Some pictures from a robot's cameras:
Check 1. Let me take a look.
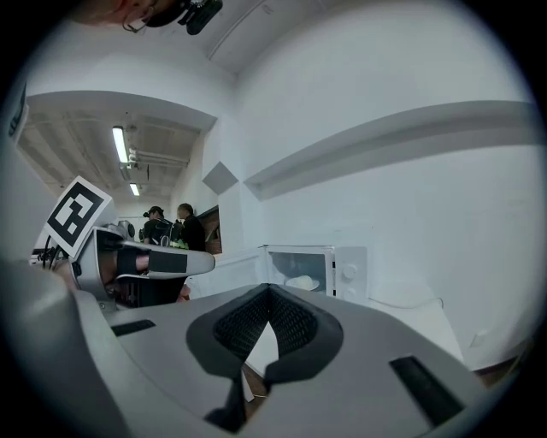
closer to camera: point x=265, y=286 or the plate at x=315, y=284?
Point x=265, y=286, I think.
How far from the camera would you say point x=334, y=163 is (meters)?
I'd estimate 0.65 m.
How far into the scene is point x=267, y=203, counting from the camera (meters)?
Roughly 1.01 m from the viewpoint.
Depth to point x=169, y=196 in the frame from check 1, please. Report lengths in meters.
It's about 4.41 m away.
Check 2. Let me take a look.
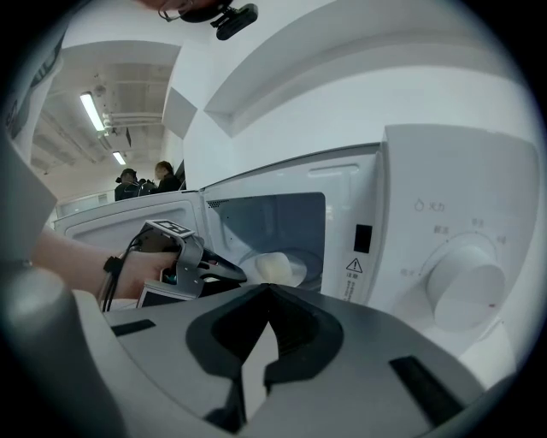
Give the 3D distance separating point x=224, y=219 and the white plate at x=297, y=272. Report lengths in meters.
roughly 0.23 m
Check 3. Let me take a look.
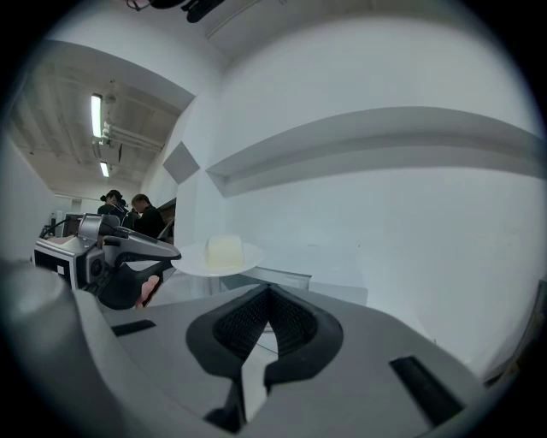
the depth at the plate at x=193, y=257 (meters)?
Estimated at 0.19 m.
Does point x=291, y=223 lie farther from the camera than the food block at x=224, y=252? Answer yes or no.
Yes
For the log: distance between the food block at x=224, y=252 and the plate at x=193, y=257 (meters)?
It comes to 0.06 m.
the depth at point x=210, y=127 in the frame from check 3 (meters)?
That's 0.75 m.
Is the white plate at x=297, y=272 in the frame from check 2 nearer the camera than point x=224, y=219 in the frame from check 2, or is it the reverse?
the white plate at x=297, y=272 in the frame from check 2
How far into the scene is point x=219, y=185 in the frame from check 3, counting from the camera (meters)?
Depth: 0.82 m.
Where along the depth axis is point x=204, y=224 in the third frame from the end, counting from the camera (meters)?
2.06 m from the camera.
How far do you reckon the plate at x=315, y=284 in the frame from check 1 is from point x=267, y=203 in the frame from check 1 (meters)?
Approximately 0.68 m.
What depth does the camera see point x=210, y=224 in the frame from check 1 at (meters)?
About 1.84 m from the camera.
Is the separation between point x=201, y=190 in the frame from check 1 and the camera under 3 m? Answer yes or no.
Yes
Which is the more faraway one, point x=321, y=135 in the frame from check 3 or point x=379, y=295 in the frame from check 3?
Point x=321, y=135 in the frame from check 3, it's more distant.
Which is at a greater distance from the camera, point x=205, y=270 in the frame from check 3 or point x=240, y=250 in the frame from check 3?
Point x=240, y=250 in the frame from check 3 is further.
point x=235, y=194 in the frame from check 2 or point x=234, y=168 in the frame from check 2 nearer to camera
Point x=235, y=194 in the frame from check 2 is closest.
